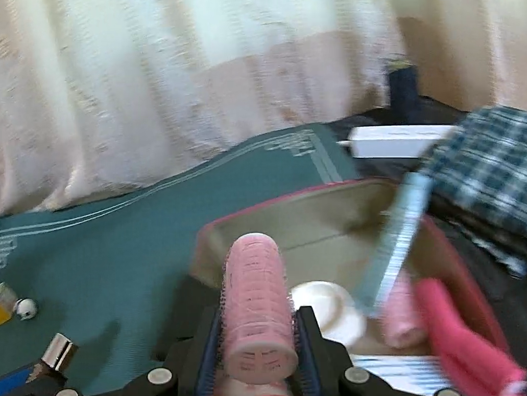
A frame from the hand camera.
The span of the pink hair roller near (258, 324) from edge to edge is 26 mm.
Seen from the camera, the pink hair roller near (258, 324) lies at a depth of 103 mm.
